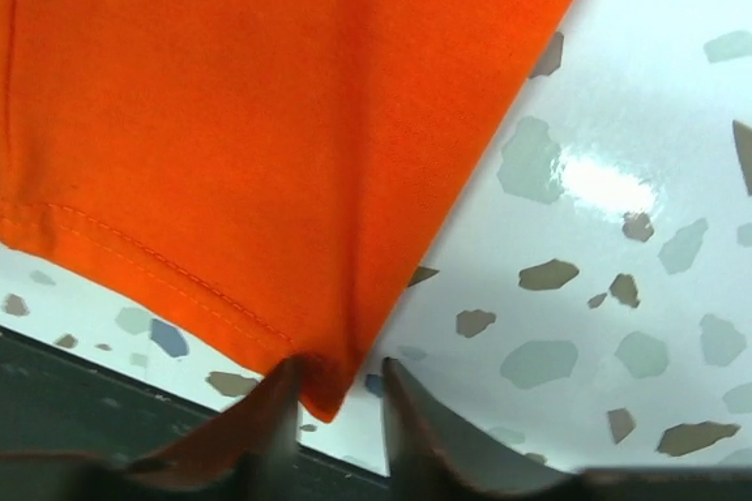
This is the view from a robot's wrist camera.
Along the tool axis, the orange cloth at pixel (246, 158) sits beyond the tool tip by 2.3 centimetres.
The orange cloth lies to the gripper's left.
